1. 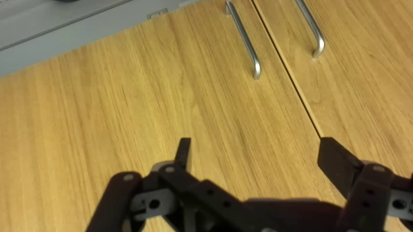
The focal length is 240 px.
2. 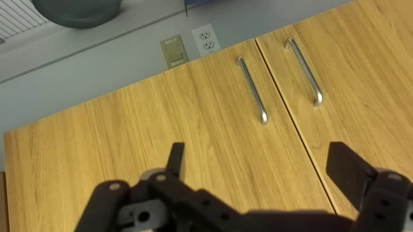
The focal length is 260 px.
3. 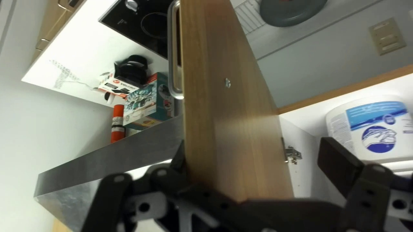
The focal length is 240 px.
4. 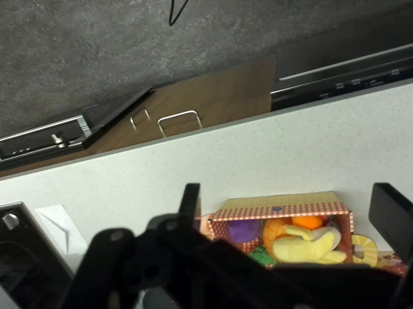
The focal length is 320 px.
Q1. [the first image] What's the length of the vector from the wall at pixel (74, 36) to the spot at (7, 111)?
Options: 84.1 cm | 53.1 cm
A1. 53.1 cm

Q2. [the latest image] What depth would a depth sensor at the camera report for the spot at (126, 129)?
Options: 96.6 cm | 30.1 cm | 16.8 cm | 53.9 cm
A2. 96.6 cm

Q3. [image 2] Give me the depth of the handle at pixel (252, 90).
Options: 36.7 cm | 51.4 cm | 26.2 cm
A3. 36.7 cm

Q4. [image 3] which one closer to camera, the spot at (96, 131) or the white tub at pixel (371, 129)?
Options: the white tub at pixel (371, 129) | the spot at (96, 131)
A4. the white tub at pixel (371, 129)

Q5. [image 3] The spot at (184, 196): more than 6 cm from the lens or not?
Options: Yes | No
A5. Yes

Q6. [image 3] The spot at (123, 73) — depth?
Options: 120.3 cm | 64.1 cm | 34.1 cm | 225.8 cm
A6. 120.3 cm

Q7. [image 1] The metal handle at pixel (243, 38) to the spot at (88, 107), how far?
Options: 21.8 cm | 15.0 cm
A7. 21.8 cm

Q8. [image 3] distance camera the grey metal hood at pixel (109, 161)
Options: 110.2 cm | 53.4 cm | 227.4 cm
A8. 53.4 cm

